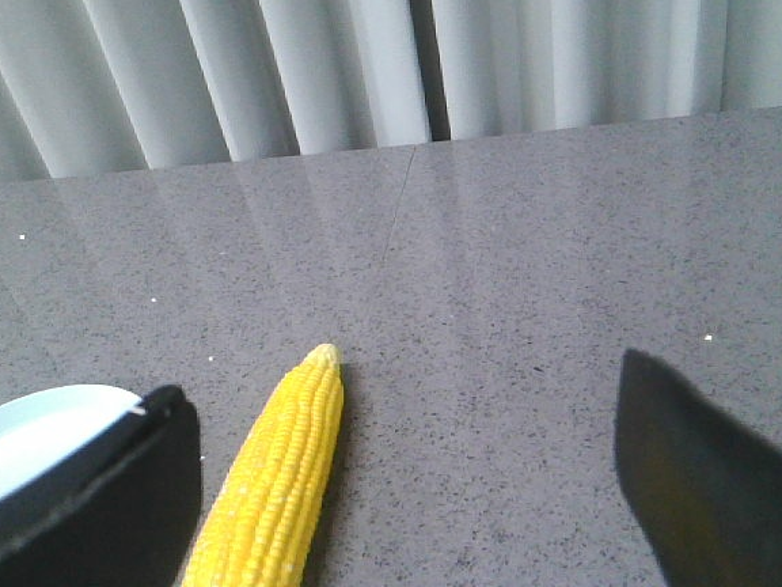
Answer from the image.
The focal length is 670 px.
Question: To protect a centred gripper from the plate at (22, 430), on which side should a bumper pad go, left or right?
Answer: left

Question: For someone standing in front of the camera and facing it, is the plate at (22, 430) to their left or right?
Answer: right

